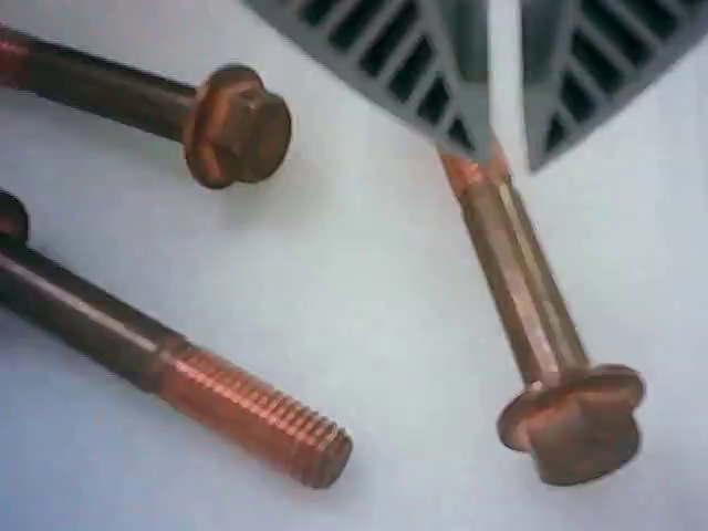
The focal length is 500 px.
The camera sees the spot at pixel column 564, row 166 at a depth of 157 mm.
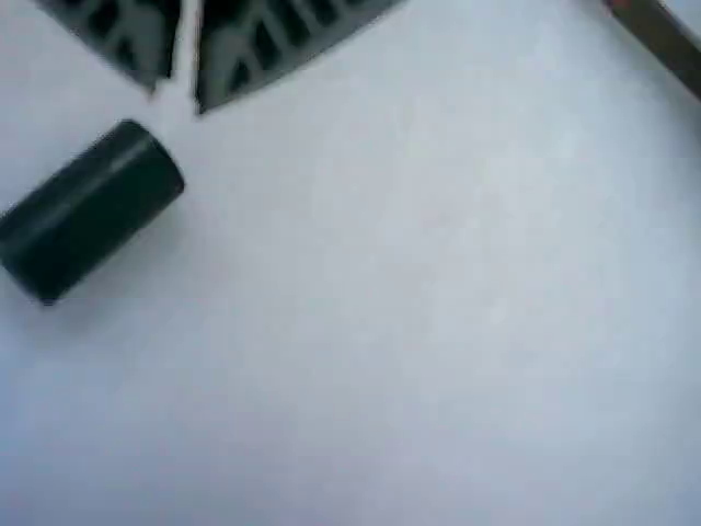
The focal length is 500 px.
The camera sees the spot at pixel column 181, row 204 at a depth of 255 mm.
